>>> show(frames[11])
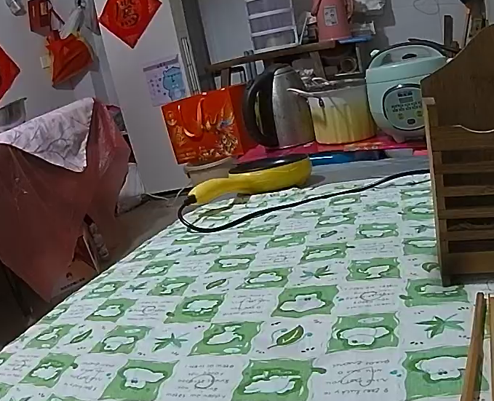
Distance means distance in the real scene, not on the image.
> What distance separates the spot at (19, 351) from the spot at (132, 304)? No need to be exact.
0.1 meters
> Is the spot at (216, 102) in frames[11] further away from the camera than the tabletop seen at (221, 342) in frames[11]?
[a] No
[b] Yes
[b]
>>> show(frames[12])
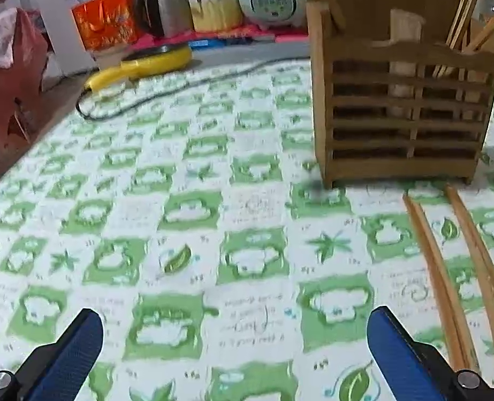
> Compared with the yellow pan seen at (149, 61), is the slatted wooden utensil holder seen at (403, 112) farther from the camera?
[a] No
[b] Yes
[a]
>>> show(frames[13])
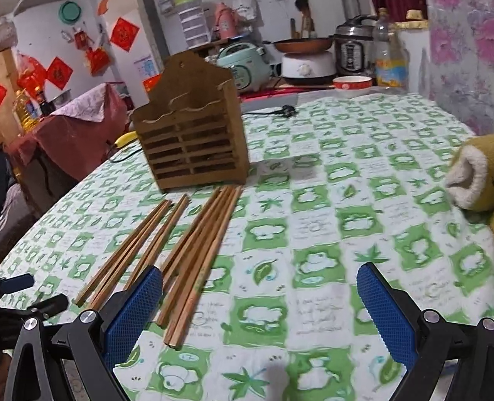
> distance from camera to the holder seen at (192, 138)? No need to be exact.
0.3 meters
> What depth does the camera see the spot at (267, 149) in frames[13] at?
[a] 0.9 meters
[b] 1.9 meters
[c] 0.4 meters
[c]
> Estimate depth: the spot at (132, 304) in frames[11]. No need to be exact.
0.4 meters
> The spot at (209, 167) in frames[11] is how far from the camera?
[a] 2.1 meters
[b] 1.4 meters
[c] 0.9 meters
[a]
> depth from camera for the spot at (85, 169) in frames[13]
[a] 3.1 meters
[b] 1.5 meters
[b]
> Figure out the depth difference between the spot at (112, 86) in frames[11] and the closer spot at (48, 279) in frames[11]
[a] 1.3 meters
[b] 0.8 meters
[a]
